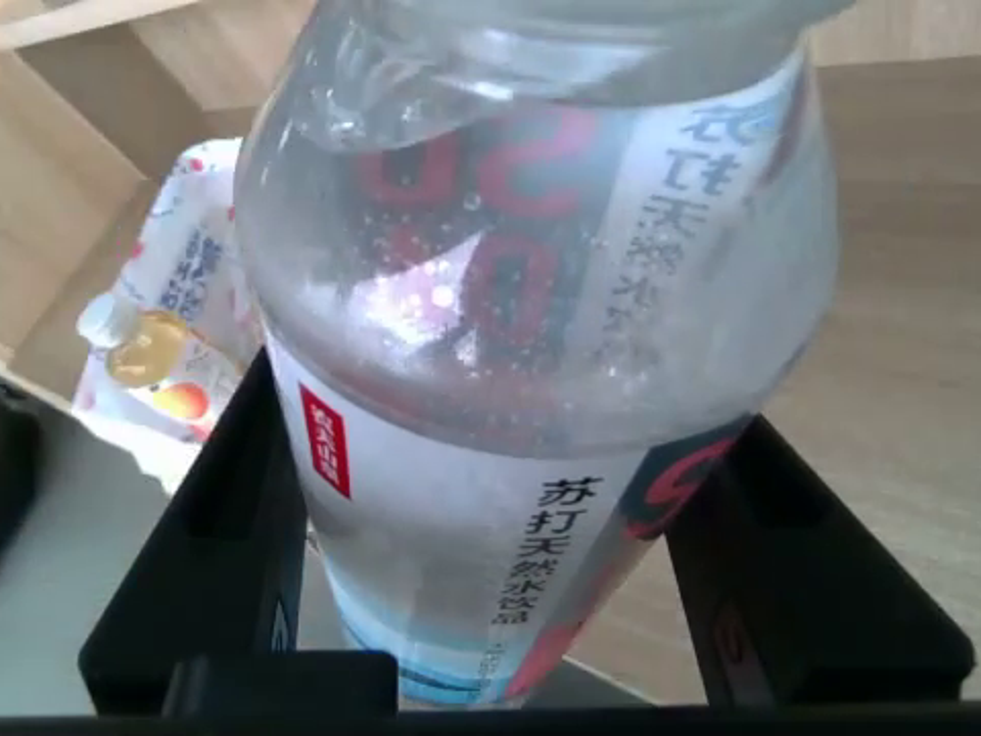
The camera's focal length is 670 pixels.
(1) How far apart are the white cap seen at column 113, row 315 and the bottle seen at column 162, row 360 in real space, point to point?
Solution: 4.8 centimeters
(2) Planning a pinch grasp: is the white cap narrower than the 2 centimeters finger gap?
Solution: No
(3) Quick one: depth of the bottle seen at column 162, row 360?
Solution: 50.0 centimeters
